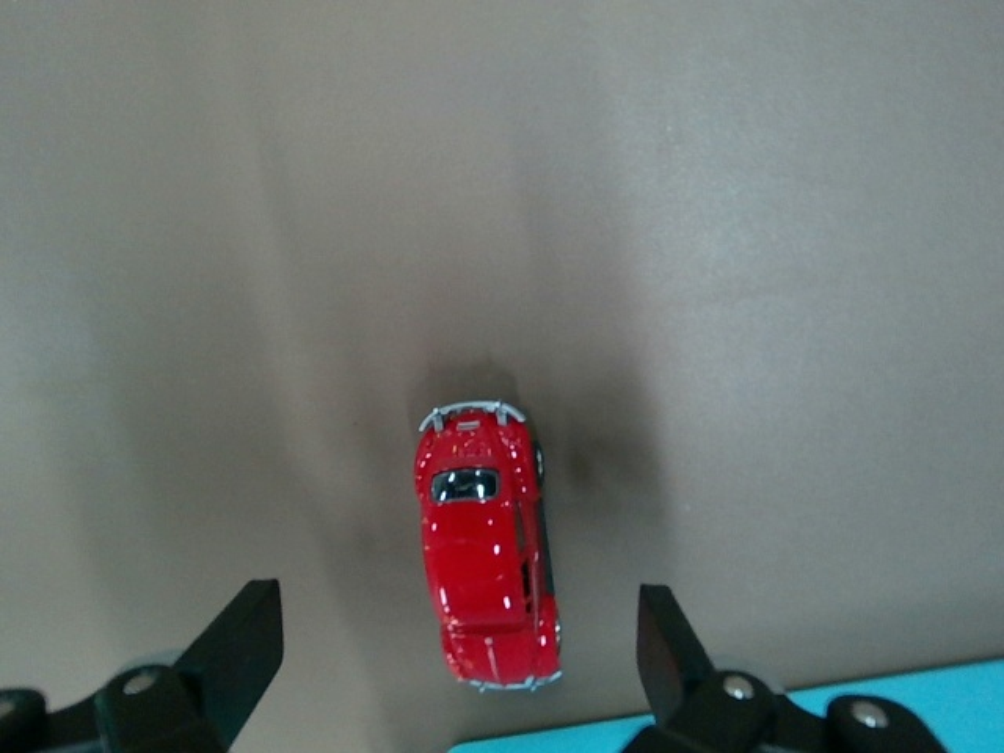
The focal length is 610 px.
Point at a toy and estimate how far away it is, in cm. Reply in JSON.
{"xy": [479, 461], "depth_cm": 20.9}
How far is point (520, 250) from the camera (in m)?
0.220
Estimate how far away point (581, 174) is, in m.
0.212
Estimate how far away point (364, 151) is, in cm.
22.2
